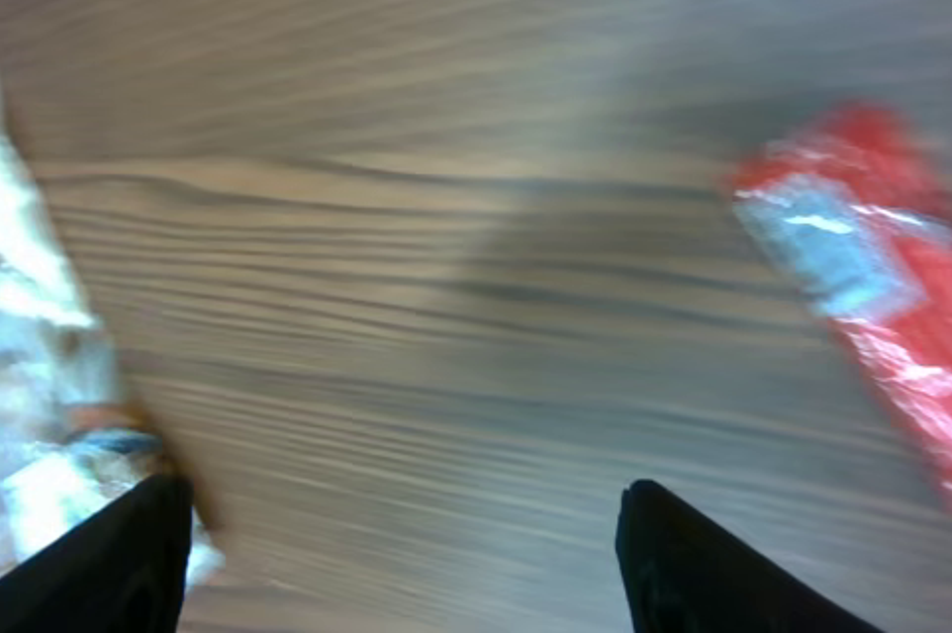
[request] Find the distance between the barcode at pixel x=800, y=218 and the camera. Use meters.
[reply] The camera is 0.152 meters from the barcode at pixel x=800, y=218.
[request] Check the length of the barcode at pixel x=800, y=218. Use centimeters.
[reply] I make the barcode at pixel x=800, y=218 about 3.8 centimeters.
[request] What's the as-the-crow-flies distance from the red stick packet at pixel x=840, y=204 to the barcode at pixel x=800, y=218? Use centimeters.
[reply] ~0.8 centimeters
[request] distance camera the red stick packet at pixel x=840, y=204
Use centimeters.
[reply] I'd say 14.7 centimeters.
